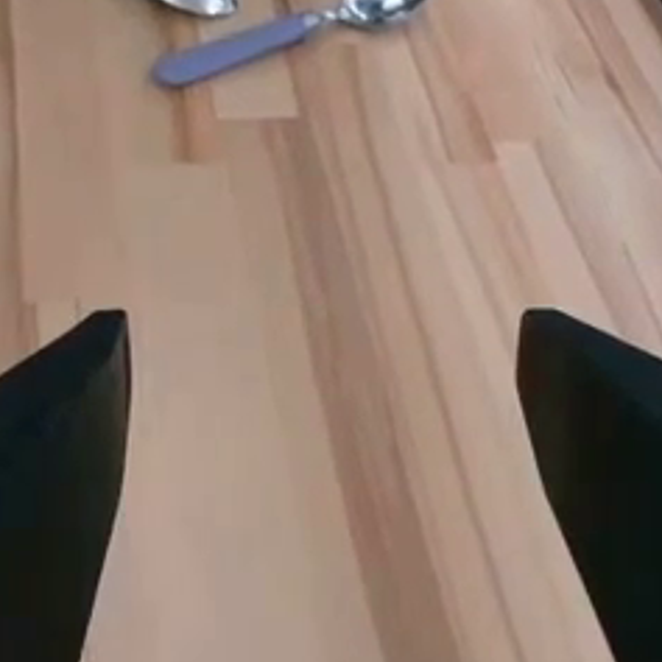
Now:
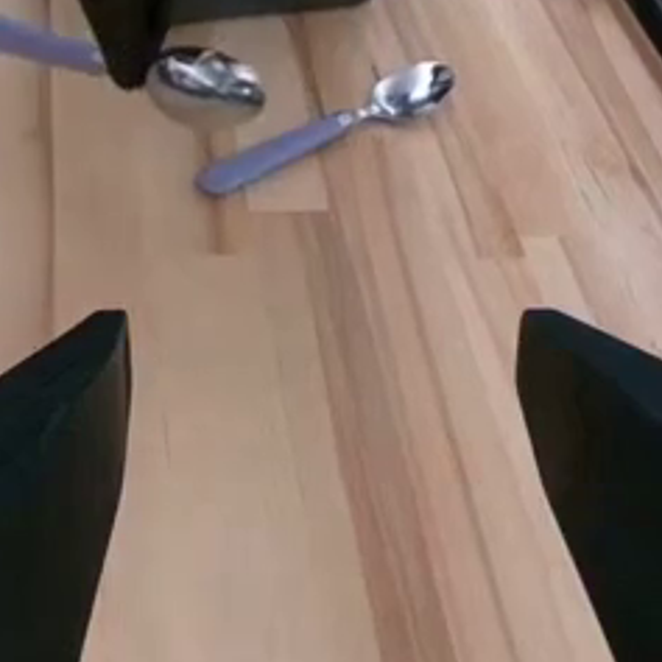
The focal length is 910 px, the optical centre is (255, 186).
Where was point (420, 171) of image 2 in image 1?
[392, 78]
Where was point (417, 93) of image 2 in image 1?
[390, 1]
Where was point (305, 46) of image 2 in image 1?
out of view
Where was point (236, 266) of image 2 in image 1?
[204, 176]
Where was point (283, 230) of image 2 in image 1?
[252, 138]
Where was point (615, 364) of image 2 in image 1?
on the gripper
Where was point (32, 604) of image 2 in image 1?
on the gripper
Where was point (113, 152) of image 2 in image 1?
[77, 62]
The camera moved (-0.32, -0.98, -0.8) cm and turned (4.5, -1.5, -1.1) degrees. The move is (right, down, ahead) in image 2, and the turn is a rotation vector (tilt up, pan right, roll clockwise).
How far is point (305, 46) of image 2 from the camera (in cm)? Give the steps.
Match in image 1: out of view, so can't triangulate
Depth by eye ≈ 53.9 cm
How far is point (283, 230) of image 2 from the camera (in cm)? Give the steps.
Match in image 1: (252, 138)
Lens distortion: small
Without the rotation = (252, 138) rotated by (-4.5, 1.5, 1.1) degrees = (276, 210)
Parallax in y = 210 − 230 = -20 px
Pixels from centre = 210 − 186 = 24 px
Depth = (focal length × move down − pixels from centre × move ahead) ÷ parallax = (910 × (-0.98) − 24 × (-0.8)) ÷ (-20) = (-891.8 − (-19.2)) ÷ (-20) = -872.6 ÷ (-20) = 43.6 cm
